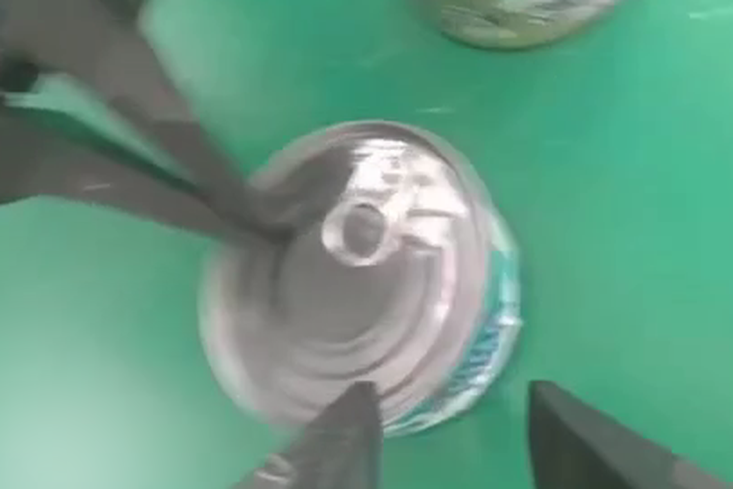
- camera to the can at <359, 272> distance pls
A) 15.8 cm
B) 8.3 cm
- A
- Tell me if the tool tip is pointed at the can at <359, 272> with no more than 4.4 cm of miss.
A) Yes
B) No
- A
